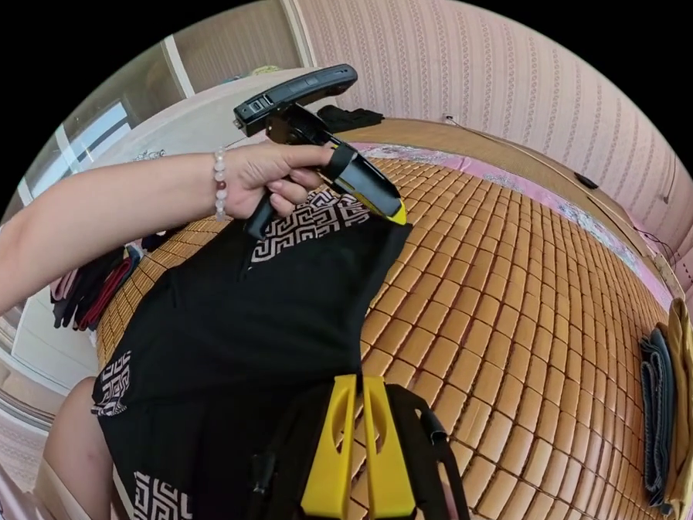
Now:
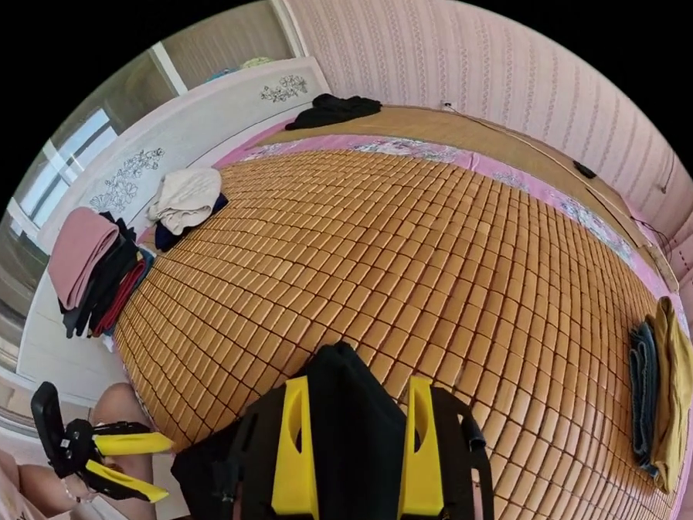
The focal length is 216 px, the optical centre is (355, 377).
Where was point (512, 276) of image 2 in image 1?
[494, 271]
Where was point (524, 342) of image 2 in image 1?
[507, 350]
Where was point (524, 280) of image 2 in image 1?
[509, 275]
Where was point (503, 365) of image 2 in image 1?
[474, 378]
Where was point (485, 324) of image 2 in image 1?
[452, 326]
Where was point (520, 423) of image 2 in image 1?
[494, 459]
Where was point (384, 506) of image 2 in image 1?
out of view
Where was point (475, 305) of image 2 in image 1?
[441, 303]
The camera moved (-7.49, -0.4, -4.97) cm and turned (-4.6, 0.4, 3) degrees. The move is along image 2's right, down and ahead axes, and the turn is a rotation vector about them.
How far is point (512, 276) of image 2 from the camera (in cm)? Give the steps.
In image 1: (494, 271)
Lens distortion: too large to triangulate
Depth by eye ~ 25.8 cm
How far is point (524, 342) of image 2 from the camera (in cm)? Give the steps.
In image 1: (507, 350)
Lens distortion: too large to triangulate
Depth by eye ~ 23.2 cm
